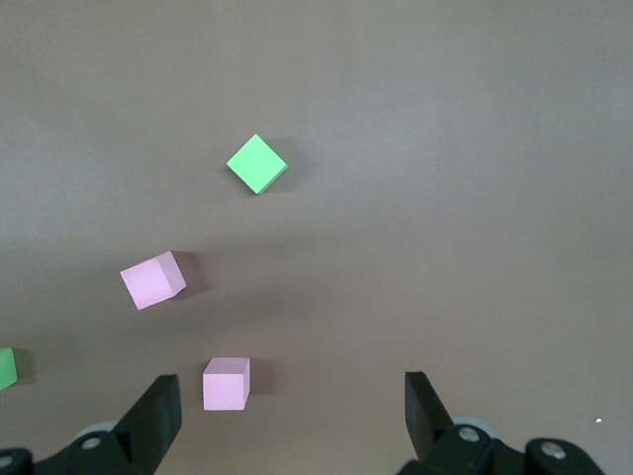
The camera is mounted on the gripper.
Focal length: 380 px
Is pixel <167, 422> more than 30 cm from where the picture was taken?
no
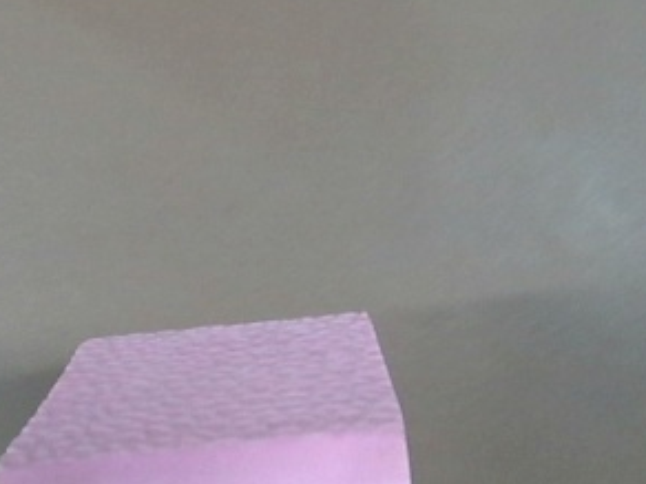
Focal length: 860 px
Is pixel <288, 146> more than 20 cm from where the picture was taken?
yes
